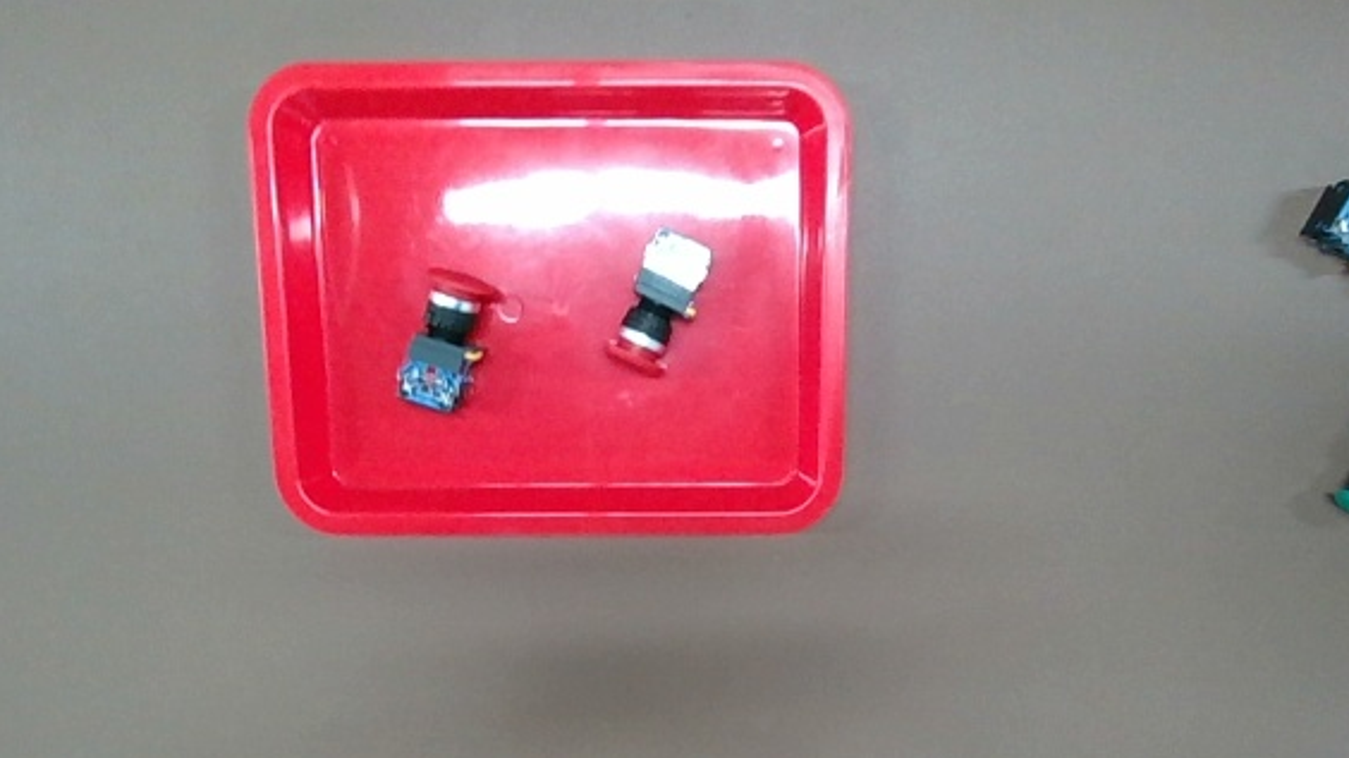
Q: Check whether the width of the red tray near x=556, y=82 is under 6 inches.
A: Nope
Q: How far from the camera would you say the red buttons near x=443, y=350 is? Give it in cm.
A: 52.4
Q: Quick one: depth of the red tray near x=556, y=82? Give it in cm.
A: 50.1
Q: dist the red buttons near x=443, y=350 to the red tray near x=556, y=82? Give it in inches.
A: 6.2
